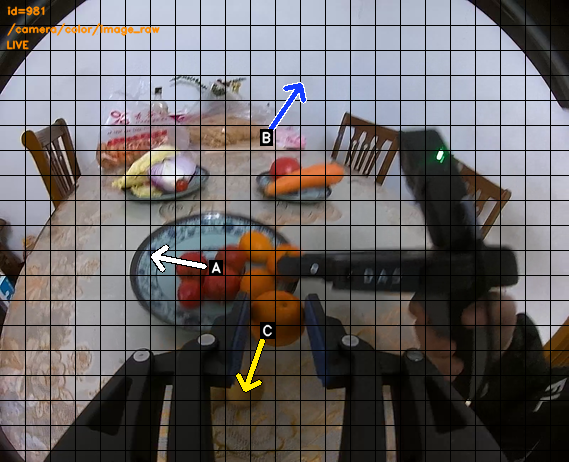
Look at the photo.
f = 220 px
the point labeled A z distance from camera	8.4 inches
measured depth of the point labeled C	4.6 inches
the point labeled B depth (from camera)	44.4 inches
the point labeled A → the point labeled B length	55.5 inches
